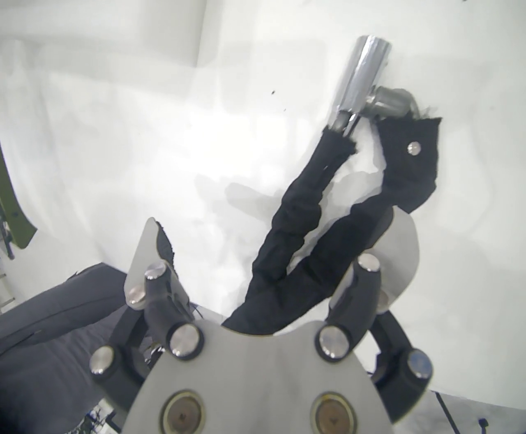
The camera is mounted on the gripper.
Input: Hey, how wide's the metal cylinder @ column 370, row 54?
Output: 1.6 centimeters
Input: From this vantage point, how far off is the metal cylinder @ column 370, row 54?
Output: 9.4 centimeters
